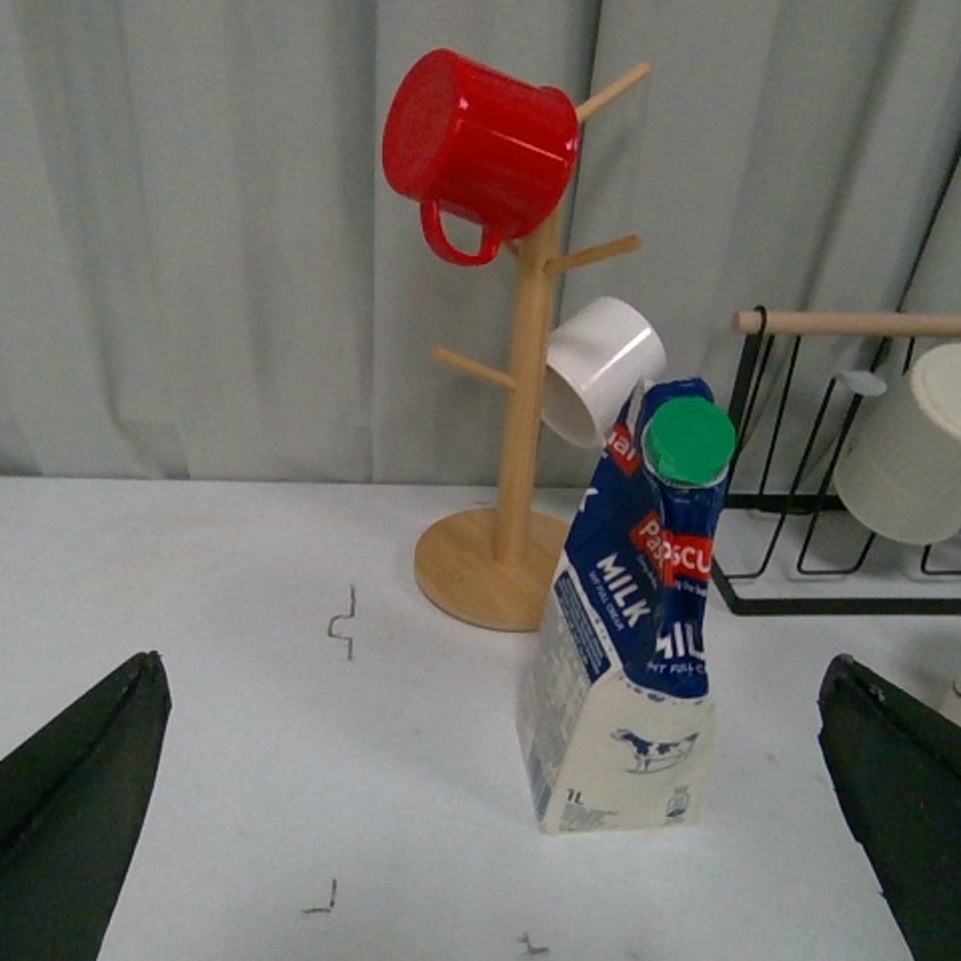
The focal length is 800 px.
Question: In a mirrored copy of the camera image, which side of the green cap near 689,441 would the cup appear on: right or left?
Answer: Right

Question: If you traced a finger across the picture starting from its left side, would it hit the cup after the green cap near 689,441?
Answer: No

